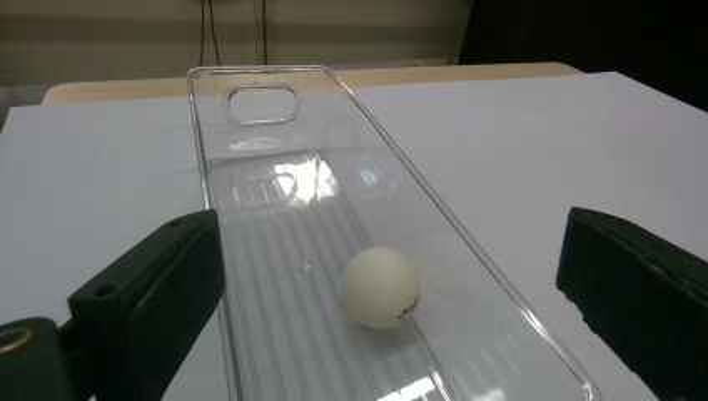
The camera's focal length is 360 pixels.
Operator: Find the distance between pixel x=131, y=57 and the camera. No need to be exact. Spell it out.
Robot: One hundred twenty-four centimetres
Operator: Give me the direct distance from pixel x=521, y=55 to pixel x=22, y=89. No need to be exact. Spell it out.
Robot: One hundred seventy-two centimetres
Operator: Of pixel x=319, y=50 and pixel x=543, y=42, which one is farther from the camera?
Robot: Pixel x=319, y=50
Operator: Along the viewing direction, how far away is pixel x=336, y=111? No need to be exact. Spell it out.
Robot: Twenty-six centimetres
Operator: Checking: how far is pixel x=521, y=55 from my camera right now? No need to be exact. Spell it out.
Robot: One hundred thirty-four centimetres
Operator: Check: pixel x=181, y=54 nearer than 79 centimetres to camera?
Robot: No
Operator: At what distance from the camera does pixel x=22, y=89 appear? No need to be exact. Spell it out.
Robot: One hundred eighteen centimetres
